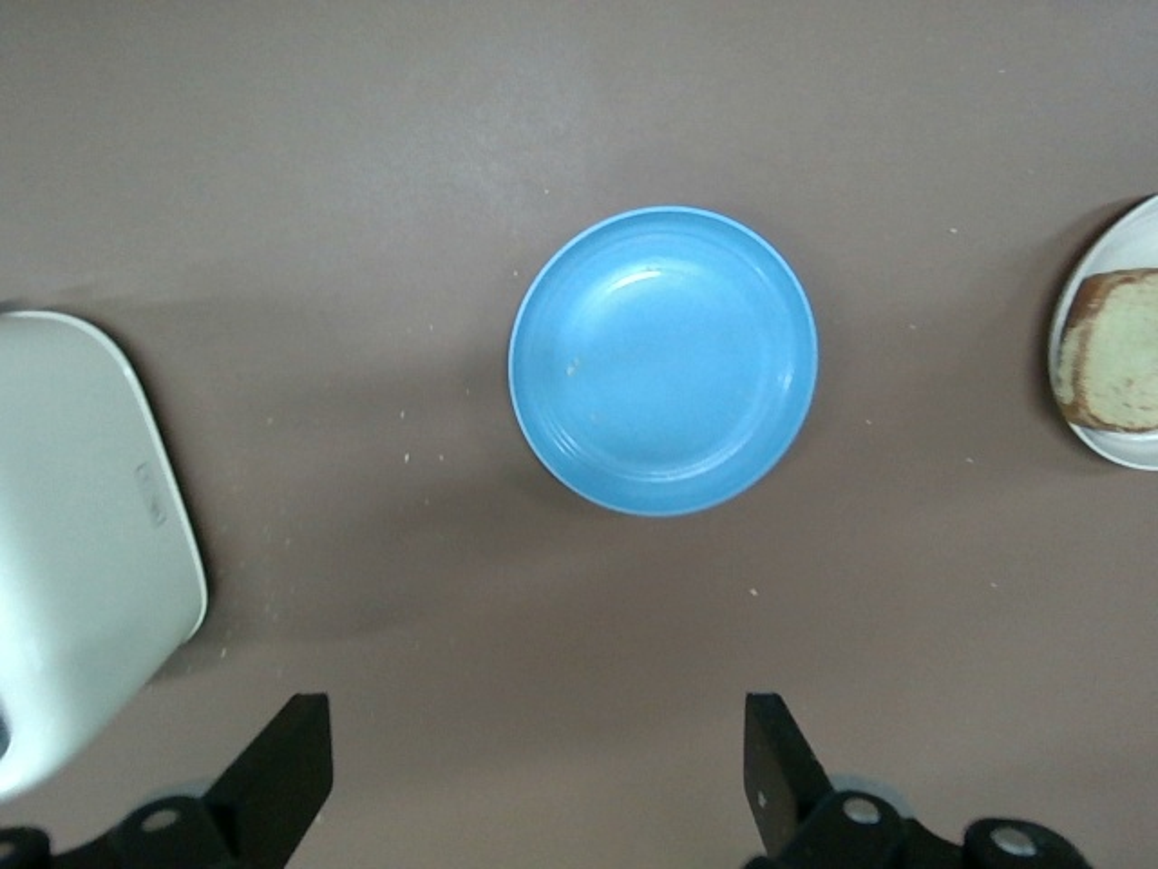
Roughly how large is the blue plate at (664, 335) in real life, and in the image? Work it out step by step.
Physical size ≈ 19.9 cm
Opposite edges: (663, 207), (663, 515)
Size in the image = 515 - 207 = 308 px
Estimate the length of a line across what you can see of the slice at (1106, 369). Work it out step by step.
Physical size ≈ 10.3 cm
Opposite edges: (1106, 274), (1106, 429)
Size in the image = 429 - 274 = 155 px
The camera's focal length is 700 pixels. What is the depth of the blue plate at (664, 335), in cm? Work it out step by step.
Distance = focal length × physical size / size in the image = 700 × 19.9 / 308 = 45.2 cm
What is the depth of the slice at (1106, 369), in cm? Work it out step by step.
Distance = focal length × physical size / size in the image = 700 × 10.3 / 155 = 46.5 cm
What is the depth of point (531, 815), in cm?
56.1
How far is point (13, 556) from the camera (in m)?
0.32
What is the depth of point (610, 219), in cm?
41.7
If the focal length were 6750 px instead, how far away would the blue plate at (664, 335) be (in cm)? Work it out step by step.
Distance = focal length × physical size / size in the image = 6750 × 19.9 / 308 = 436.1 cm
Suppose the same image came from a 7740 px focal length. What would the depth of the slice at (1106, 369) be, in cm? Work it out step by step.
Distance = focal length × physical size / size in the image = 7740 × 10.3 / 155 = 514.3 cm
